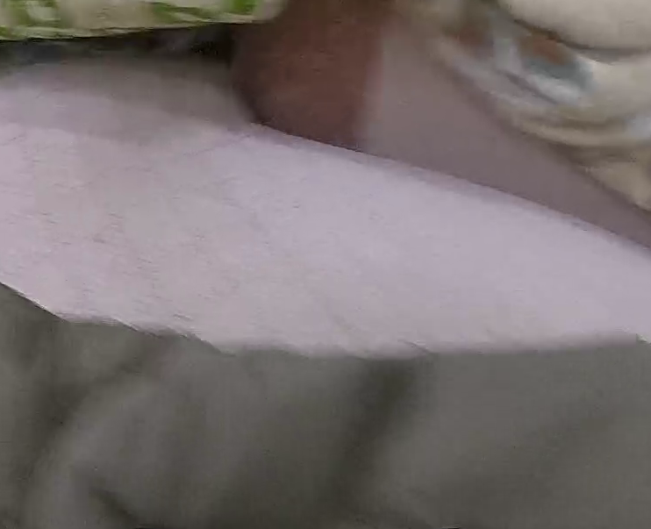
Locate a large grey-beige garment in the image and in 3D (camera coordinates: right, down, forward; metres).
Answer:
(344, 446), at (0.005, 0.046, 0.132)

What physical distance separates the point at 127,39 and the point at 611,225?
39.9 centimetres

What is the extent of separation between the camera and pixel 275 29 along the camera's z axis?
36.5 cm

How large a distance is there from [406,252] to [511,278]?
68 mm

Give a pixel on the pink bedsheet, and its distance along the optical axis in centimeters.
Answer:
(35, 209), 26.5 centimeters

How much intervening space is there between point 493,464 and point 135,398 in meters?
0.095

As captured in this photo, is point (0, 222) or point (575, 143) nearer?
point (0, 222)

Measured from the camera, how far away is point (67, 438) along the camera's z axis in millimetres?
124

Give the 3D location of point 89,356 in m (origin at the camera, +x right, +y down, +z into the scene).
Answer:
(-0.067, 0.024, 0.142)

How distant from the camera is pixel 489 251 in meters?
0.329

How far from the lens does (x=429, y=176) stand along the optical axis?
0.380 metres

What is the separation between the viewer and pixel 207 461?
12.3 cm

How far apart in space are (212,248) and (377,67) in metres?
0.183

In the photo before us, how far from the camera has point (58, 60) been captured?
1.190ft

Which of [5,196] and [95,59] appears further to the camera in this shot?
[95,59]

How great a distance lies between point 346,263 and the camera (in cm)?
28.7

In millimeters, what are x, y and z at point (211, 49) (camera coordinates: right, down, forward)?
(-89, -181, 414)

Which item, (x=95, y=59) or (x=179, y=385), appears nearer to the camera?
(x=179, y=385)

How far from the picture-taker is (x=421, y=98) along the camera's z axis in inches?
14.44
